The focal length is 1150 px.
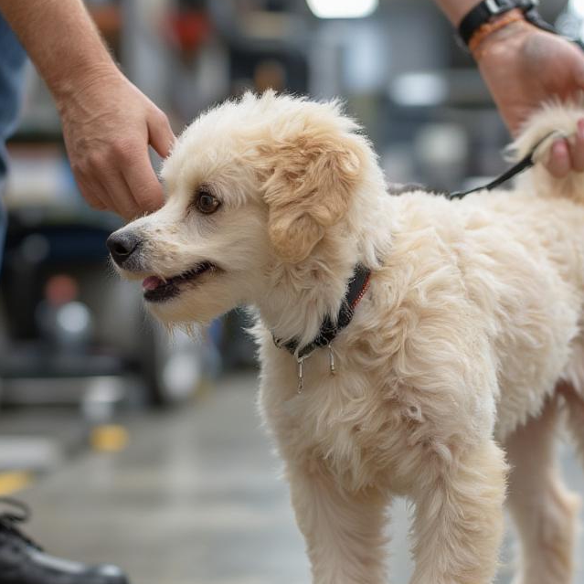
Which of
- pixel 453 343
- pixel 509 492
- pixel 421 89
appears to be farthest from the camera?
pixel 421 89

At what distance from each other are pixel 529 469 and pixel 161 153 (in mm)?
959

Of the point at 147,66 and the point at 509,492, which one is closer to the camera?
the point at 509,492

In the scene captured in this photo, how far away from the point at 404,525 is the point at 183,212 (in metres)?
1.88

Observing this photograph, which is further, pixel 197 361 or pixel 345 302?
pixel 197 361

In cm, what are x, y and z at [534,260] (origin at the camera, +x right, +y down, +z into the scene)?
(38, -5, 182)

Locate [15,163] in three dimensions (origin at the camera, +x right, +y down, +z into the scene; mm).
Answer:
(-1569, -730, 6517)

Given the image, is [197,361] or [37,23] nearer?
[37,23]

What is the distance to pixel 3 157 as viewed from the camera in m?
2.25

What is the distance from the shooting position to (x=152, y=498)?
3.70 m

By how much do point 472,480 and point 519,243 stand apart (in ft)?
1.51

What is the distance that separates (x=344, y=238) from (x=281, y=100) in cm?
25

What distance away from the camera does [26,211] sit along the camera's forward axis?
6421 mm

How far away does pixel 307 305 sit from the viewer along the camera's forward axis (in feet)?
5.08

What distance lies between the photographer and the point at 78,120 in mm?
1635

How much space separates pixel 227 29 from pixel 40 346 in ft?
14.9

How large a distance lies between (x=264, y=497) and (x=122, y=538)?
872mm

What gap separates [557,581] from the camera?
2.07m

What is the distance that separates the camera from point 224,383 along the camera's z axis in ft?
34.9

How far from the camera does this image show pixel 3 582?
6.82ft

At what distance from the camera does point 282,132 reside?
5.20 feet

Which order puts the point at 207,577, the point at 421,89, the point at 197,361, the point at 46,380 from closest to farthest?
the point at 207,577, the point at 46,380, the point at 197,361, the point at 421,89

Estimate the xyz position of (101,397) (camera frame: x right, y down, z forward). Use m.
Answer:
(-1.13, 0.62, 6.79)
